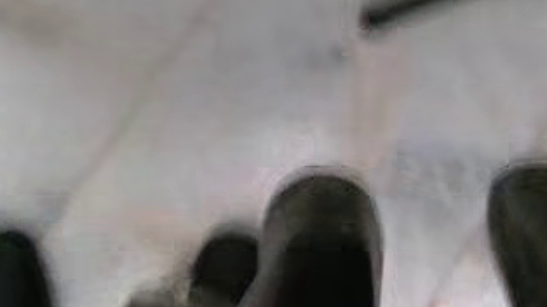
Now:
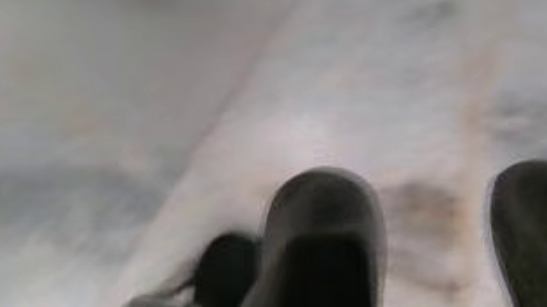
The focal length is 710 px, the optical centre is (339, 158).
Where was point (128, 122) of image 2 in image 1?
[9, 159]
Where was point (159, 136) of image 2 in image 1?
[40, 174]
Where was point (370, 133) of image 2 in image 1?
[255, 179]
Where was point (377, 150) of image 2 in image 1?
[261, 197]
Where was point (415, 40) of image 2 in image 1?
[305, 87]
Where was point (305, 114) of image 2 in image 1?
[189, 157]
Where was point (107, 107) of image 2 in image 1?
out of view
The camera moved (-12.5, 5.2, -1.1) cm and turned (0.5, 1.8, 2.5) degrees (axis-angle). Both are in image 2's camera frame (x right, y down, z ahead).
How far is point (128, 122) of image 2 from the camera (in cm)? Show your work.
Same point in image 1: (9, 159)
Lens distortion: small
Without the rotation = (9, 159) rotated by (-0.5, -1.8, -2.5) degrees = (-18, 180)
Parallax in x = -18 − 128 = -146 px
Pixels from centre = -18 − 339 = -357 px
Depth = (focal length × move right − pixels from centre × move ahead) / parallax = (710 × (-12.5) − (-357) × (-1.1)) / (-146) = (-8875 − 392.7) / (-146) = -9267.7 / (-146) = 63.5 cm
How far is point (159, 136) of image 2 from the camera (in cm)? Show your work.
Same point in image 1: (40, 174)
Lens distortion: small
Without the rotation = (40, 174) rotated by (-0.5, -1.8, -2.5) degrees = (14, 194)
Parallax in x = 14 − 159 = -145 px
Pixels from centre = 14 − 339 = -325 px
Depth = (focal length × move right − pixels from centre × move ahead) / parallax = (710 × (-12.5) − (-325) × (-1.1)) / (-145) = (-8875 − 357.5) / (-145) = -9232.5 / (-145) = 63.7 cm
